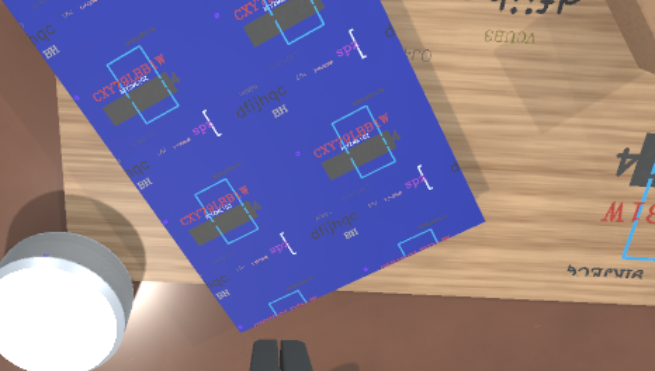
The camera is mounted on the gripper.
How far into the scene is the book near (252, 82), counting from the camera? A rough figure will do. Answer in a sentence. It's 281 mm away.
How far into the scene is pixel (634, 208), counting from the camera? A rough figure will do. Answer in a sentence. It's 364 mm away.
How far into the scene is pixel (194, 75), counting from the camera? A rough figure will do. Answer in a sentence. It's 275 mm away.
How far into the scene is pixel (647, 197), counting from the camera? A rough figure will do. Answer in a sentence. It's 362 mm away.
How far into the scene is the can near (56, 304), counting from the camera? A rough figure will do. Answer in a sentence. It's 304 mm away.
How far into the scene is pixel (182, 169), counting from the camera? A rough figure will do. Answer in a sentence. It's 297 mm away.
